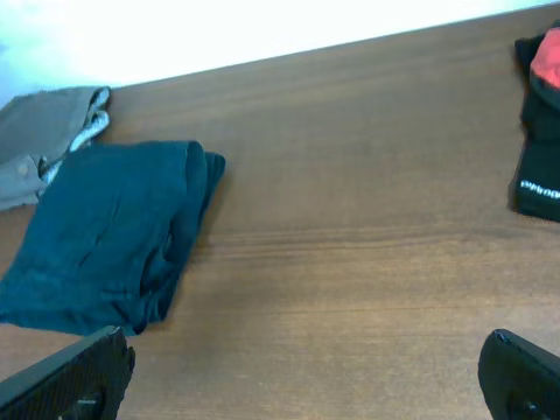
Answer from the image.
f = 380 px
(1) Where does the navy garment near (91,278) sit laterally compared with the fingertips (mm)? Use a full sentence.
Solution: To line the gripper up with the navy garment near (91,278), it needs to move 257mm to the left.
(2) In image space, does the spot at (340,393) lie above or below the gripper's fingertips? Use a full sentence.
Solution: In the image, the spot at (340,393) is below the gripper's fingertips.
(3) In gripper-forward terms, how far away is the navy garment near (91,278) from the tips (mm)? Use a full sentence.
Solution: The remaining forward travel before the fingers are even with the navy garment near (91,278) is 301mm.
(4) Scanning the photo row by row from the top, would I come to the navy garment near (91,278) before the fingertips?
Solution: Yes.
